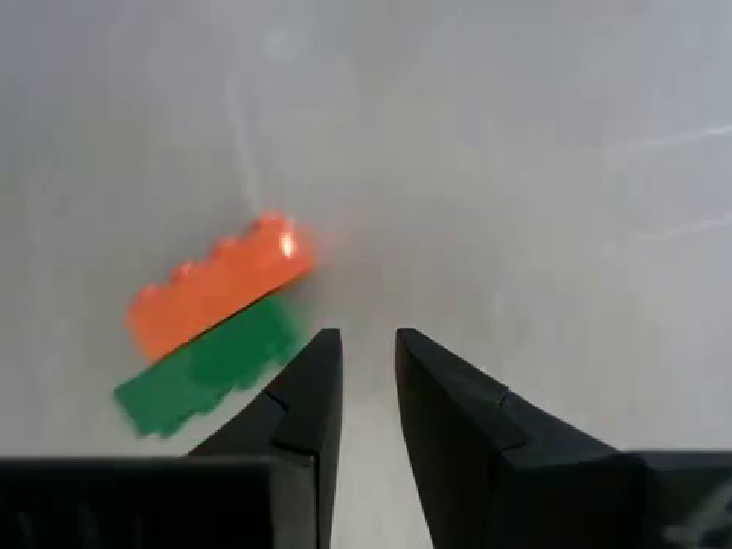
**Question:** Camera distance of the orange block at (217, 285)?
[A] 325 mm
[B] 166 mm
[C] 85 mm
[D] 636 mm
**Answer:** B

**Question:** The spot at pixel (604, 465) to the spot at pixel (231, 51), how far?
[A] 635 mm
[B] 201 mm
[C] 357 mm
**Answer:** B

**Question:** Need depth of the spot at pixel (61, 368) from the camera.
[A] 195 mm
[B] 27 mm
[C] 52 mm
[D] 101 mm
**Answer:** A

